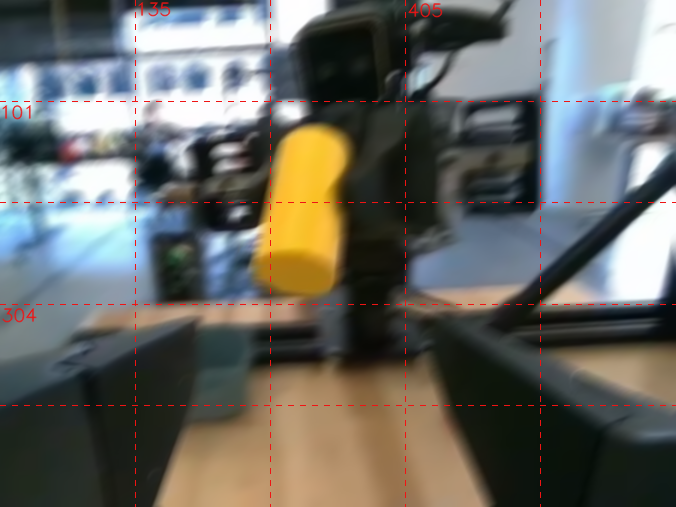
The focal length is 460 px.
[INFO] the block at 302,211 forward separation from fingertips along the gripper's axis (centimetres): 6
